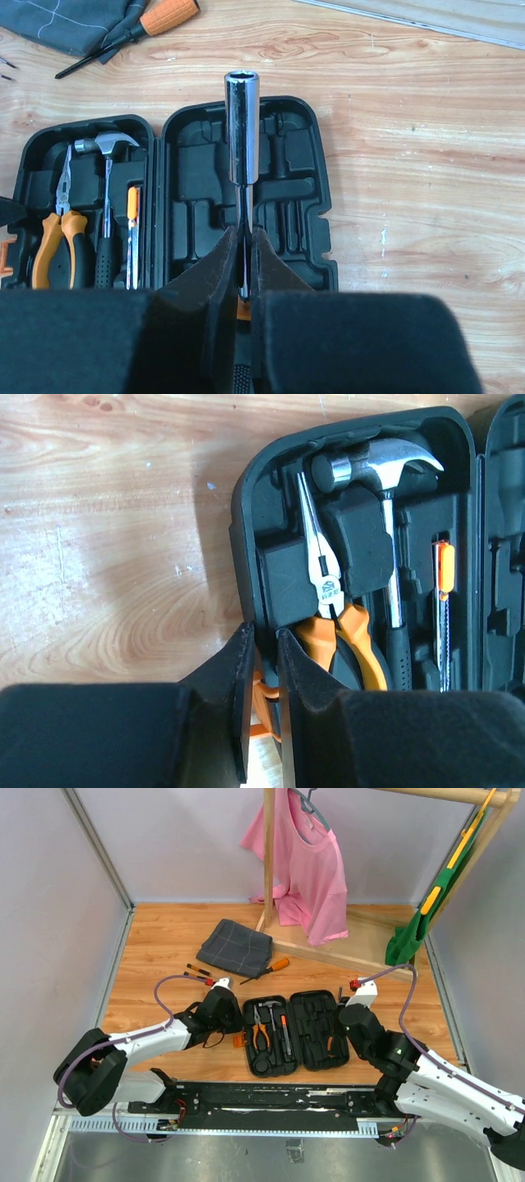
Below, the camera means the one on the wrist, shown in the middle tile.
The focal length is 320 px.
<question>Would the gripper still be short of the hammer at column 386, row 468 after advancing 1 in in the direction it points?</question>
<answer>yes</answer>
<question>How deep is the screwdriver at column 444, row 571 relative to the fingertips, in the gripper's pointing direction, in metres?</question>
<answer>0.05 m from the fingertips.</answer>
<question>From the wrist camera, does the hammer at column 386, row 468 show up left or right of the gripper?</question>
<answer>I'm going with right.</answer>
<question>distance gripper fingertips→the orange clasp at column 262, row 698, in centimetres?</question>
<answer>3 cm.</answer>
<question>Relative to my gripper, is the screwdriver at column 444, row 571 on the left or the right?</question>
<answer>Right, I think.</answer>
